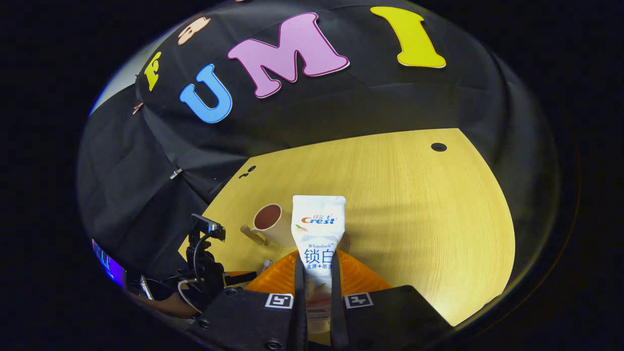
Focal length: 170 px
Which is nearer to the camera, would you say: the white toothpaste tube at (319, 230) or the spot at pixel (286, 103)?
the white toothpaste tube at (319, 230)
